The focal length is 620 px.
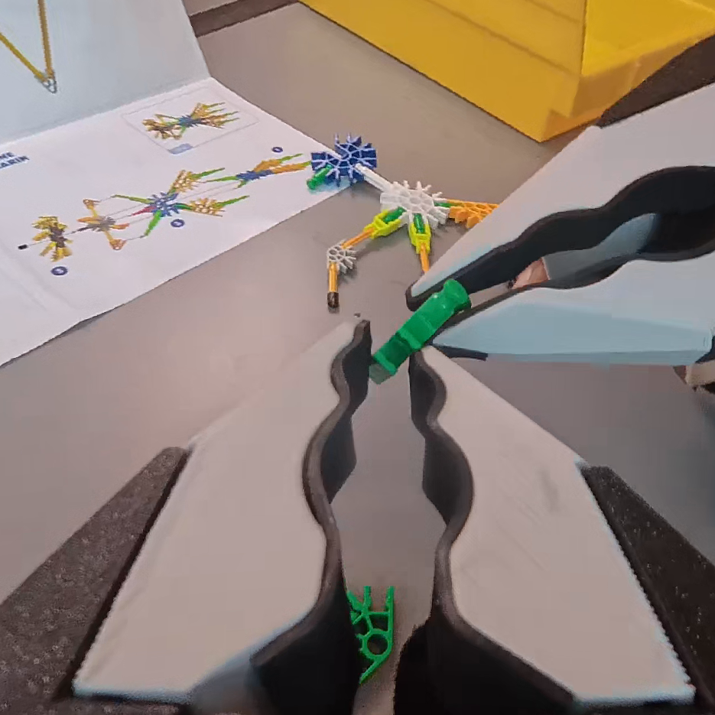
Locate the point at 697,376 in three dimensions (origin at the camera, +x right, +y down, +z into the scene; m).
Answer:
(0.094, 0.006, 0.162)

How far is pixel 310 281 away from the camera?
30.6cm

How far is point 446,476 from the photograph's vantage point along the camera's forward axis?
10.2 cm

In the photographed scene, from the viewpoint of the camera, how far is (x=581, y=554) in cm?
7.6

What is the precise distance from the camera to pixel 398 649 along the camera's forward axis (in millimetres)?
188

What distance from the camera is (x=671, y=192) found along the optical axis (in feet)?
0.512

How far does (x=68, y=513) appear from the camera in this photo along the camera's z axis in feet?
0.703

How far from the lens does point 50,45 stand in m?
0.368

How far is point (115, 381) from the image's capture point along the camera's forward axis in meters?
0.255

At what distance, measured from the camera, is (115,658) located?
66 millimetres
